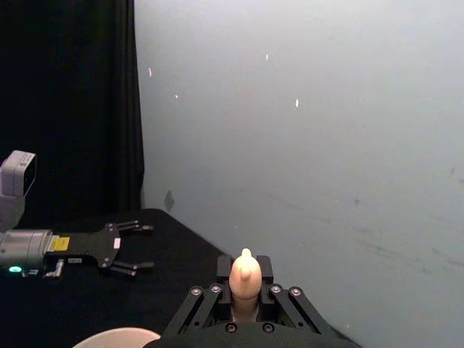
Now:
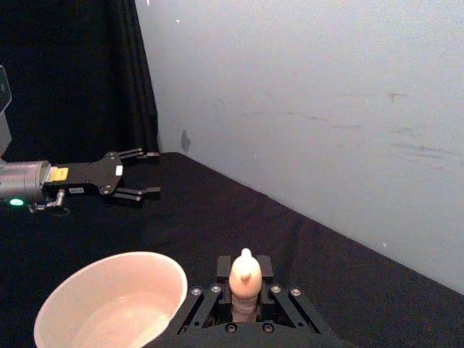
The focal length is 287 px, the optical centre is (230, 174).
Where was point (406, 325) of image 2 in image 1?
out of view
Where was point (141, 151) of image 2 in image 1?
[137, 223]
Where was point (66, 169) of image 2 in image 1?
[67, 238]
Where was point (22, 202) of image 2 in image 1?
[20, 269]
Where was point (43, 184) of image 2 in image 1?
[45, 253]
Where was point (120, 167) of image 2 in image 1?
[118, 239]
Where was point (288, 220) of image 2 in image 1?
hidden
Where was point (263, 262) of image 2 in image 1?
on the gripper
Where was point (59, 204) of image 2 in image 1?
[58, 274]
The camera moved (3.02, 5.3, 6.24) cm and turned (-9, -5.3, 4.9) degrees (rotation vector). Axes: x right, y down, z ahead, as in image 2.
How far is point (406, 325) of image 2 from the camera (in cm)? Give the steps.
Same point in image 1: out of view, so can't triangulate
Estimated depth ≈ 29.4 cm
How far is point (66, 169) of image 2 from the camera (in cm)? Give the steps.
Same point in image 1: (67, 238)
Lens distortion: small
Corrected for the turn = (67, 238) rotated by (9, 5.3, -4.9) degrees = (108, 202)
Disparity in x = 108 − 66 = 42 px
Pixels from centre = 108 − 230 = -122 px
Depth = (focal length × move right − pixels from centre × move ahead) ÷ disparity = (287 × 3.02 − (-122) × 6.24) ÷ 42 = (866.74 − (-761.28)) ÷ 42 = 1628.02 ÷ 42 = 38.8 cm
